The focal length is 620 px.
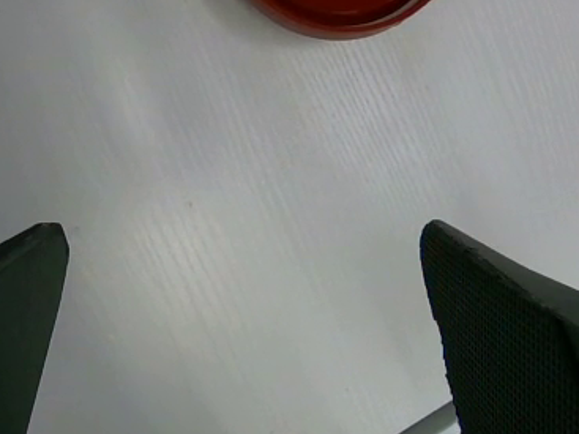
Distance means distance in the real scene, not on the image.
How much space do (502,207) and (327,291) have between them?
11.5 cm

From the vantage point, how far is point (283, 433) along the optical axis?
348 millimetres

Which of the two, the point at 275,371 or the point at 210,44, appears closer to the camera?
the point at 210,44

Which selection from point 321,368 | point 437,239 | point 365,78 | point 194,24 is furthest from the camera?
point 321,368

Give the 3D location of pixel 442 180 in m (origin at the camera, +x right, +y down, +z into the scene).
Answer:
(0.084, -0.021, 0.350)

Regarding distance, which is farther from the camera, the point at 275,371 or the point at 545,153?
the point at 545,153

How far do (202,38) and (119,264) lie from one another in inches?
4.64

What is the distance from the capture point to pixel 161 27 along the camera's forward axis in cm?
28.4

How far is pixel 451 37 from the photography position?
1.099 feet

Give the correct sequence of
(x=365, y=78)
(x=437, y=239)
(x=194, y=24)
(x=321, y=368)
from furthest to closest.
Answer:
(x=321, y=368) → (x=365, y=78) → (x=194, y=24) → (x=437, y=239)

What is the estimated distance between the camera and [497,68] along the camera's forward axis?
34.8 centimetres

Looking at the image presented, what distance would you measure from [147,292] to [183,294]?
18mm

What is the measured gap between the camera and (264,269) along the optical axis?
32.6 cm

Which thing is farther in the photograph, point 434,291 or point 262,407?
point 262,407

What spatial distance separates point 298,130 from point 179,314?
11.2cm

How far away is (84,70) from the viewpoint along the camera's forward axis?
0.276m

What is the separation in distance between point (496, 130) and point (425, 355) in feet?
0.441

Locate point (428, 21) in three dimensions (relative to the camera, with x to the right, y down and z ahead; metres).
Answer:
(0.074, -0.105, 0.329)

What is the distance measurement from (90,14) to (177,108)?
0.195 feet

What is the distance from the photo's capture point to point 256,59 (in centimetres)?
30.2

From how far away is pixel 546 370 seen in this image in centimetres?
9.4

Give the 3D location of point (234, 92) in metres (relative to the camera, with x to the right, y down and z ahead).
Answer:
(-0.028, -0.062, 0.302)

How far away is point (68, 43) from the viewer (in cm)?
27.2
